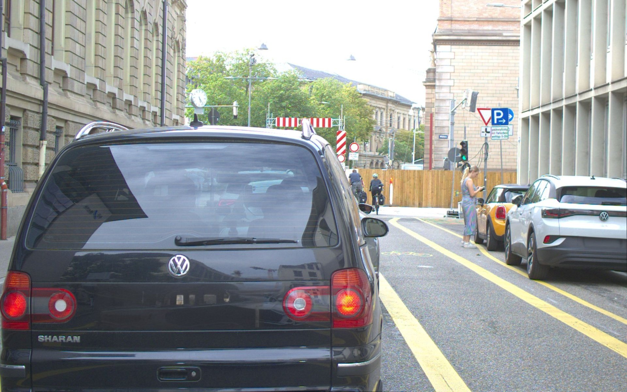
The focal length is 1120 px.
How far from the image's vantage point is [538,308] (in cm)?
1334

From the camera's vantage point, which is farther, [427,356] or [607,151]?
[607,151]

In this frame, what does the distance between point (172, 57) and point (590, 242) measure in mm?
32755

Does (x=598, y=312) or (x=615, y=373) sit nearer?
(x=615, y=373)

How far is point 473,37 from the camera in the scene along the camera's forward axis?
63993mm

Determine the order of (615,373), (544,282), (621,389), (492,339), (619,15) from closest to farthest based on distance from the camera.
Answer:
(621,389), (615,373), (492,339), (544,282), (619,15)

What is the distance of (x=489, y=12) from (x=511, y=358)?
56.6m

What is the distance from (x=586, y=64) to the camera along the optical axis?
36727mm

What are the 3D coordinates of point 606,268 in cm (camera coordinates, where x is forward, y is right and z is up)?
(1638, 432, -111)

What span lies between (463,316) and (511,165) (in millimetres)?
52781

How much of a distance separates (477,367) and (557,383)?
749 mm

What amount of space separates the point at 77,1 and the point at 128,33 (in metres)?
7.39

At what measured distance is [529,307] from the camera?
13430mm

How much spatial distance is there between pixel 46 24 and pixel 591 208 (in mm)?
14148

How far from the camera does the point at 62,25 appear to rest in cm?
2699

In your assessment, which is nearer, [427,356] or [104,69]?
[427,356]

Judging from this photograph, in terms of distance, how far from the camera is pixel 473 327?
11.4 meters

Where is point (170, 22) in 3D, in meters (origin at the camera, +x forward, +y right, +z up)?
(46.44, -5.83, 6.99)

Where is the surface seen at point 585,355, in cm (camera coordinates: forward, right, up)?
(987, 242, -143)

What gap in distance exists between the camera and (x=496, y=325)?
1167cm

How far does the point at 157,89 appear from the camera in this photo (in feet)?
141

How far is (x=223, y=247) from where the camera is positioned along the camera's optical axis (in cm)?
775

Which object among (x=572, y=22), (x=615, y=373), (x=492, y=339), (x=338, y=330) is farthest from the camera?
(x=572, y=22)
